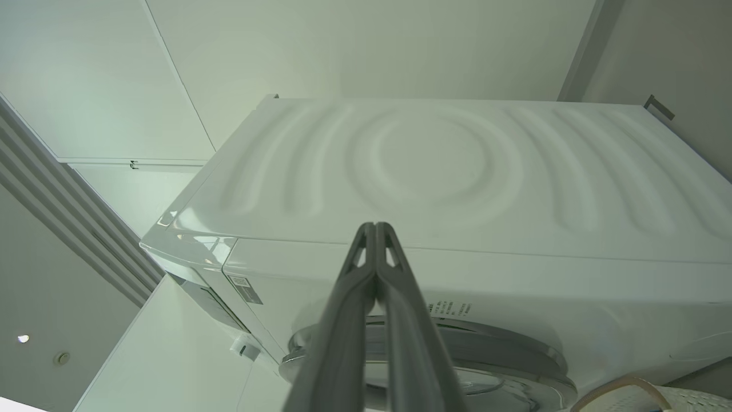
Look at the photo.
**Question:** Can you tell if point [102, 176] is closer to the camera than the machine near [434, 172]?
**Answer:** no

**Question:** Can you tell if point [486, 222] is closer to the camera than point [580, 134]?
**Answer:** yes

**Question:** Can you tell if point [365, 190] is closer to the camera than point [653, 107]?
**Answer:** yes

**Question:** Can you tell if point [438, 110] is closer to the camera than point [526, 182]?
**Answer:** no

